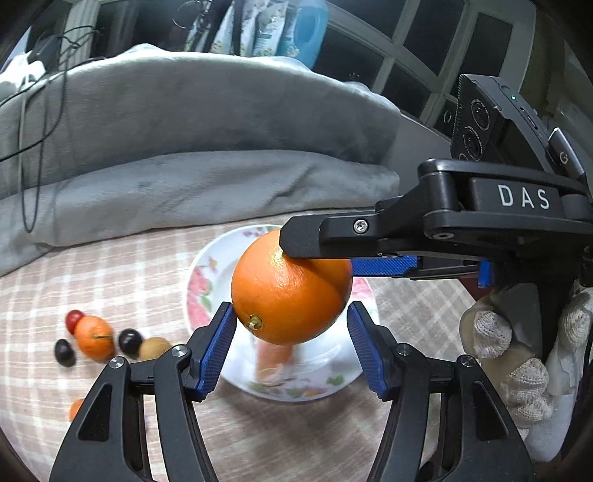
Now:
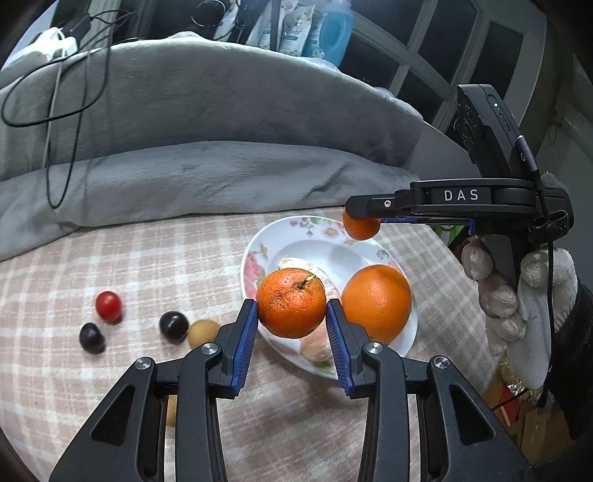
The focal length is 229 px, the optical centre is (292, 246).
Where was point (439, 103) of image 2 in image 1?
[426, 95]
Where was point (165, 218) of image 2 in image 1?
[129, 235]
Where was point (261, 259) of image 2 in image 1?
[209, 273]
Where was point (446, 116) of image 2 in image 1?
[435, 109]
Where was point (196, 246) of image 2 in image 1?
[155, 262]
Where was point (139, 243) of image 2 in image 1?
[104, 260]
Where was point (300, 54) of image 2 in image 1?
[274, 52]
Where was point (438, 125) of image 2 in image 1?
[426, 118]
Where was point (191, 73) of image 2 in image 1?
[142, 89]
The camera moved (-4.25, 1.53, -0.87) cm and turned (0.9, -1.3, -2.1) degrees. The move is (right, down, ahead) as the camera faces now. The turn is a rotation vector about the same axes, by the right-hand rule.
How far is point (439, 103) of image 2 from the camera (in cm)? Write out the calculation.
Match in image 1: (426, 95)
Lens distortion: too large to triangulate
Estimated depth ~ 132.8 cm
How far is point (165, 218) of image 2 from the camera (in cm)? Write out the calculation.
Match in image 1: (129, 235)
Lens distortion: too large to triangulate
Estimated depth ~ 23.9 cm
